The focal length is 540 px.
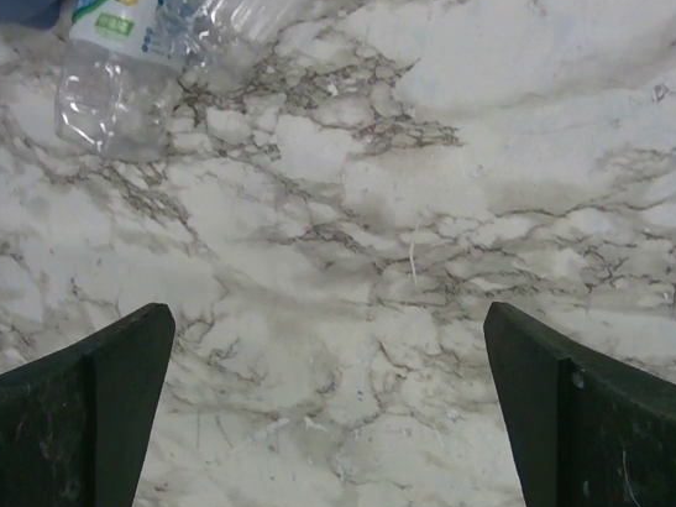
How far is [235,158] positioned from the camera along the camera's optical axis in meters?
0.378

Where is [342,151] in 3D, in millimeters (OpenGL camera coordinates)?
(3, 65, -343)

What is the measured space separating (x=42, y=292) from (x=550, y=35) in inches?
17.50

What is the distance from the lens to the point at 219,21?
37.3 cm

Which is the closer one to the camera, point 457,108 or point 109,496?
point 109,496

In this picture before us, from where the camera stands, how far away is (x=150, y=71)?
0.353 meters

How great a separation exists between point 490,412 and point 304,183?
18.5 cm

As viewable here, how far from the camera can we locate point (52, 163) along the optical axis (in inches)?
17.89

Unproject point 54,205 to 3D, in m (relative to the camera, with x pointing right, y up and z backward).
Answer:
(-0.240, 0.040, -0.457)

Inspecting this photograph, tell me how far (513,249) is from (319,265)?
12.5 cm

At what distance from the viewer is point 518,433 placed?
123 millimetres

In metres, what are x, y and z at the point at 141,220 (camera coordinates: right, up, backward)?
(-0.152, 0.026, -0.418)

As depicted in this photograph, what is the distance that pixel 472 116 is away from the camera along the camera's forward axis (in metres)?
0.308

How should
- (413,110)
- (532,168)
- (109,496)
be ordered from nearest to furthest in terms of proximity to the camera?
(109,496) < (532,168) < (413,110)

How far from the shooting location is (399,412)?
342mm

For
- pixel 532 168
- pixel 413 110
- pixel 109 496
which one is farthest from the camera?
pixel 413 110

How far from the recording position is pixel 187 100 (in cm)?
39.1

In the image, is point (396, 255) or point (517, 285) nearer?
point (517, 285)

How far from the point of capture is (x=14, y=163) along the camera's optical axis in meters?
0.474

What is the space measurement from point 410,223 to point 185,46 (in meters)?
0.201

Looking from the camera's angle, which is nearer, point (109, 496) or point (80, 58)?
point (109, 496)

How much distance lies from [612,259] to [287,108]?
0.220m

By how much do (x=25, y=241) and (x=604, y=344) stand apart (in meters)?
0.465
